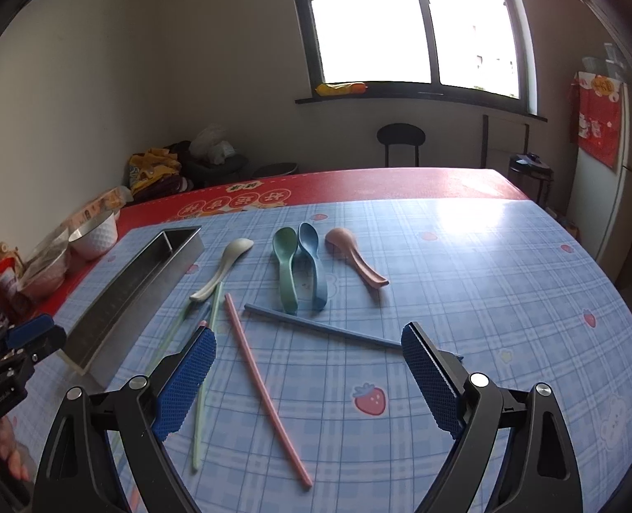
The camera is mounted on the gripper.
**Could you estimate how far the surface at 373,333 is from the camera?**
0.225 m

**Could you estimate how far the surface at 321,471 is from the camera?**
0.128 m

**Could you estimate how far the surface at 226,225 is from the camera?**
0.452 m

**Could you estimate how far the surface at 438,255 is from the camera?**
0.305 m

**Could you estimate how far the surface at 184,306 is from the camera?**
0.283 m

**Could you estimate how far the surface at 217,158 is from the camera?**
1.083 m

